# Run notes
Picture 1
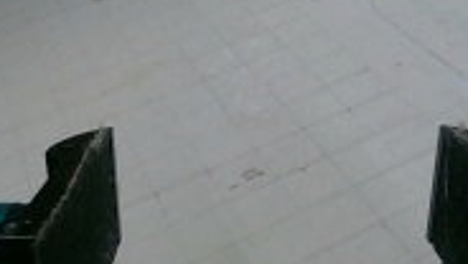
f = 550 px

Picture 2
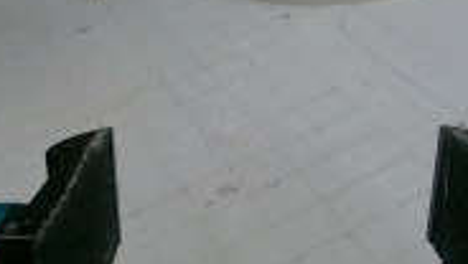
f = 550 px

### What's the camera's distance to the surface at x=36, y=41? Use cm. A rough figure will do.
37 cm

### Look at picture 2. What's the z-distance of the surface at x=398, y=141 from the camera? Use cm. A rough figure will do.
25 cm

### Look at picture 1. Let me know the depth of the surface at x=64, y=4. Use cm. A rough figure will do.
36 cm

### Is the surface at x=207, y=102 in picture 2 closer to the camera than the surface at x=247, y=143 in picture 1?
no

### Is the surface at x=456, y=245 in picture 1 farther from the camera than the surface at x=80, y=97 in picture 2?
no

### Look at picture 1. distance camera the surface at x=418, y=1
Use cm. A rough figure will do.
30 cm

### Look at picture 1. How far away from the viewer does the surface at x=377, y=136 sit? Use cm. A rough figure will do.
24 cm

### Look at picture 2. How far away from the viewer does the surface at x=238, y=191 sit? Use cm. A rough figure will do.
24 cm

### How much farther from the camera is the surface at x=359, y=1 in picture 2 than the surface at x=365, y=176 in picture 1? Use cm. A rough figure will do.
12 cm

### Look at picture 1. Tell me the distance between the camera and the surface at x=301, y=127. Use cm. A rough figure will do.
24 cm

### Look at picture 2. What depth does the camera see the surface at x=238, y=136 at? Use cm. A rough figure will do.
27 cm

